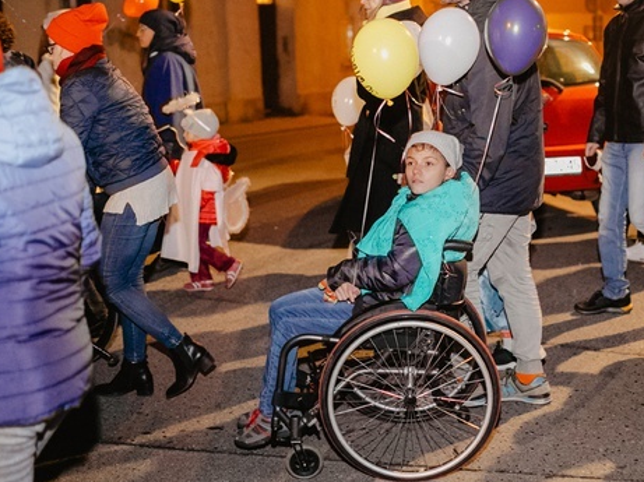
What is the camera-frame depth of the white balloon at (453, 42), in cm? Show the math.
Edges: (448, 7), (448, 86)
Actual size across the line of sight: about 35.5 cm
Size in the image = 86 - 7 = 79 px
Focal length: about 890 px
Depth = focal length * actual size / size in the image = 890 * 35.5 / 79 = 399.9 cm
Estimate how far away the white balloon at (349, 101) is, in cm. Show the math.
Edges: (347, 76), (347, 127)
Actual size across the line of sight: about 31.1 cm
Size in the image = 127 - 76 = 51 px
Depth = focal length * actual size / size in the image = 890 * 31.1 / 51 = 542.7 cm
